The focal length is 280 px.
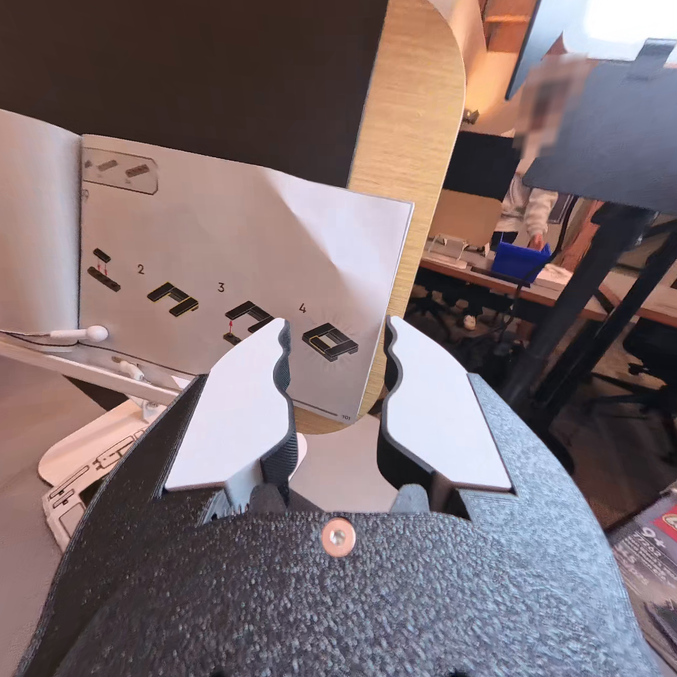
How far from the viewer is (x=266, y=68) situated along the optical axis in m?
0.139

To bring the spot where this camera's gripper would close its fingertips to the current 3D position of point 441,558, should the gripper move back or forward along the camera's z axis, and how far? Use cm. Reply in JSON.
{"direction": "back", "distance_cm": 9.7}

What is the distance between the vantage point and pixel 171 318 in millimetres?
167

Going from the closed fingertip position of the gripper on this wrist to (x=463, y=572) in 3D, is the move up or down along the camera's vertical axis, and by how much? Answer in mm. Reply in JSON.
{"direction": "down", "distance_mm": 46}

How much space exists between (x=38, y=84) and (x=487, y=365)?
76.50 inches

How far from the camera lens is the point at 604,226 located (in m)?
0.238

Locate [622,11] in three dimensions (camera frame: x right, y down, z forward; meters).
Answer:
(0.162, -0.186, 0.162)

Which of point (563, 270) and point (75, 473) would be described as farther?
point (563, 270)

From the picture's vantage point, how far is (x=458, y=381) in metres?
0.089

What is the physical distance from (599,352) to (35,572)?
4.693 ft

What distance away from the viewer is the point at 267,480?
2.76 inches

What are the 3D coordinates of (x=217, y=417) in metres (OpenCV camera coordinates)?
(-0.033, 0.021, 0.077)

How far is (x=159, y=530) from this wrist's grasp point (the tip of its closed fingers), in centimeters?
10.6

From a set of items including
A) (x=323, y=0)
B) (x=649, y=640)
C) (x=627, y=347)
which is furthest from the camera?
(x=627, y=347)

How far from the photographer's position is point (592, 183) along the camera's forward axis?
0.197 m

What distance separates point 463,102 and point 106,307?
224 mm

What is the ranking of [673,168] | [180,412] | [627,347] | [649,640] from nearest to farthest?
[180,412] < [673,168] < [649,640] < [627,347]

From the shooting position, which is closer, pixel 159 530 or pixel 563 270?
pixel 159 530

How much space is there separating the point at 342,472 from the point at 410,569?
301 mm

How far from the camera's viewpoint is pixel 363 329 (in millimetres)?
156

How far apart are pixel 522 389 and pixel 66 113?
1.410ft

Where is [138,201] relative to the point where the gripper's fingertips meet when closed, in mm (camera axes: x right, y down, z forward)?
(-108, -66, 10)

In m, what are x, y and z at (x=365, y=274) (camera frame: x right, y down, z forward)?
(0.014, -0.034, 0.151)

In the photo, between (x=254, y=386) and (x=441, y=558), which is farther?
(x=254, y=386)

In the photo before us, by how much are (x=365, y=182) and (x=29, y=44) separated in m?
0.191

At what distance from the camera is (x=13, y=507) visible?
24.2cm

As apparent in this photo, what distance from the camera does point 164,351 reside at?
0.569ft
